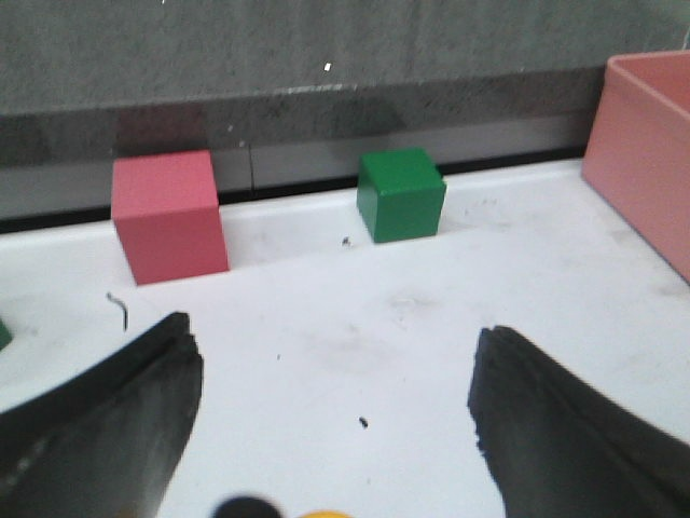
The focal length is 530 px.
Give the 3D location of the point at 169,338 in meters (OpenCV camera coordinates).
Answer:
(-0.032, 0.019, 0.096)

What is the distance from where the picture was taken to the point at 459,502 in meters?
0.254

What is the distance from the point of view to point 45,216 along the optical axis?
14.93 inches

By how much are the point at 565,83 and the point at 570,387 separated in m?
0.374

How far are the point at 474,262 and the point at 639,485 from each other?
1.022 feet

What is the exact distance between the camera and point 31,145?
33.4 centimetres

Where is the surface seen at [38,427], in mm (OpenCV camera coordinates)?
(-38, 24, 67)

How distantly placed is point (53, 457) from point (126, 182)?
28.4 centimetres

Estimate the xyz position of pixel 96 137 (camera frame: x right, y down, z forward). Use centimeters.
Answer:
(-15.9, -6.2, 34.1)

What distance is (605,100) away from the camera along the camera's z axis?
40.0cm

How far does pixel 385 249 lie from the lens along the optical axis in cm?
37.7

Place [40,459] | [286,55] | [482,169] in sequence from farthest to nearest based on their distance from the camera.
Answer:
[482,169] > [286,55] > [40,459]

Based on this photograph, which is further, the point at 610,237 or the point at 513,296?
the point at 610,237

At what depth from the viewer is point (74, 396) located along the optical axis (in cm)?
7.5

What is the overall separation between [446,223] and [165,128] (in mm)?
211

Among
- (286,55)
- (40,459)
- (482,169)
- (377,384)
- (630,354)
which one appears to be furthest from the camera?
(482,169)

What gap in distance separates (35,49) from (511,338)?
0.406m

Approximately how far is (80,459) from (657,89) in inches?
18.10

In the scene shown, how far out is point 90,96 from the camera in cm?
33.3

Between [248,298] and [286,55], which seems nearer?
[248,298]

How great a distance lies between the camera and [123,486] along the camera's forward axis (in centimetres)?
8.2

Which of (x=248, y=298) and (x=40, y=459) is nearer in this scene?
(x=40, y=459)

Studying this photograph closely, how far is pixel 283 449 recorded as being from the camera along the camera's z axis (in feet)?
0.879
